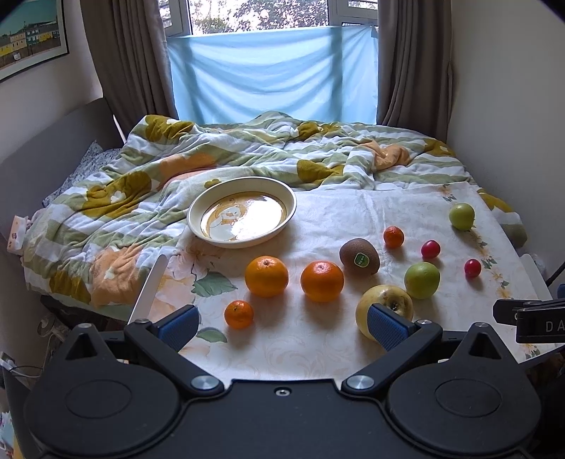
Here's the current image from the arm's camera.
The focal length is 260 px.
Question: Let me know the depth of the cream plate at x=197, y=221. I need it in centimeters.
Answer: Maybe 46.6 centimeters.

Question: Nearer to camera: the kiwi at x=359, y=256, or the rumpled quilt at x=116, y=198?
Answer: The closer one is the kiwi.

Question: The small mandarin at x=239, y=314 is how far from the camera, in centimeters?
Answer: Approximately 31.2 centimeters.

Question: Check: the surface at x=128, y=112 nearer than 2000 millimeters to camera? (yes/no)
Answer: yes

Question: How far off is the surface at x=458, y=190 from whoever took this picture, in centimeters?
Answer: Looks like 51.4 centimeters.

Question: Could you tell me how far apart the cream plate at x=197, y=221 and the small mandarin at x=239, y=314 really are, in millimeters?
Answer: I'd say 227 millimeters.

